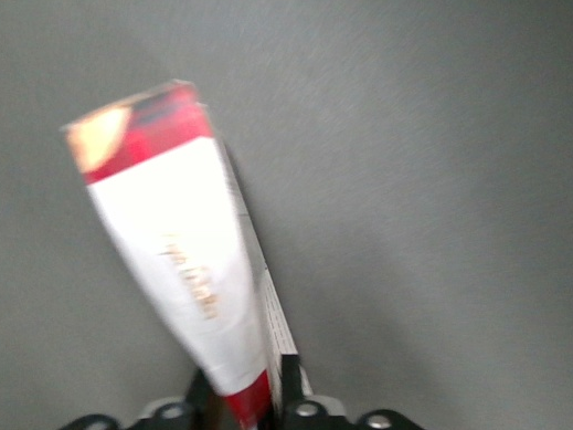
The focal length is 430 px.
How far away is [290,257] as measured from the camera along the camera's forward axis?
216 mm

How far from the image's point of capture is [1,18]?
0.225 meters

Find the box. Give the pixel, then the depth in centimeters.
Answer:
(181, 251), 10.9 centimeters

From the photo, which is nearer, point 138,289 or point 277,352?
point 277,352

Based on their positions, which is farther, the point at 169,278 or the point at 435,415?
the point at 435,415

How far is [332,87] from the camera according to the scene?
21.3 cm

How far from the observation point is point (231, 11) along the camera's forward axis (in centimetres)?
21.4

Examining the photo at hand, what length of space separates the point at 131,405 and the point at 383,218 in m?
0.165

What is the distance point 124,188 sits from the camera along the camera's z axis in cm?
10.1

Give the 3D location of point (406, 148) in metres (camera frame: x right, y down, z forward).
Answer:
(0.058, -0.032, 0.211)

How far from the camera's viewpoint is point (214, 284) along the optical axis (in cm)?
11.5

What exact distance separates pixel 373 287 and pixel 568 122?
119mm

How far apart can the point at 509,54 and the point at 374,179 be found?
84 millimetres

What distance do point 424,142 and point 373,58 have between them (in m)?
0.047

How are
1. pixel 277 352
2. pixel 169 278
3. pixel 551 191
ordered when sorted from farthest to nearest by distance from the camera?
pixel 551 191 > pixel 277 352 > pixel 169 278

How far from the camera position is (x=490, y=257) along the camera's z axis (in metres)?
0.209

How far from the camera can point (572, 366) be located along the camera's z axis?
0.207 metres

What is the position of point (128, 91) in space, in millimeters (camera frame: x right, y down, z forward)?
(-81, -63, 220)
